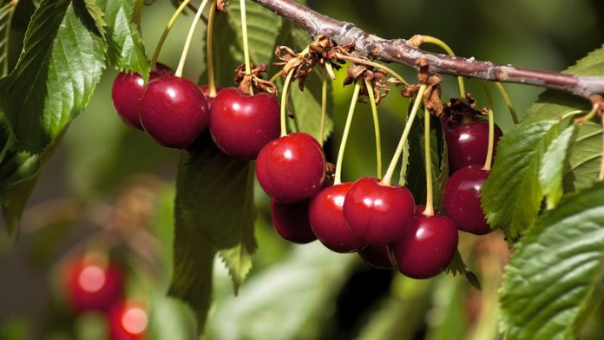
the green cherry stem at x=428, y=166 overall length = 3.5 centimeters
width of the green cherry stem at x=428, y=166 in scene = 0.2 centimeters
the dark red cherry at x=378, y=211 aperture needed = 2.1 centimeters
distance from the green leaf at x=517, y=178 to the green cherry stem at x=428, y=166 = 2.8 centimeters
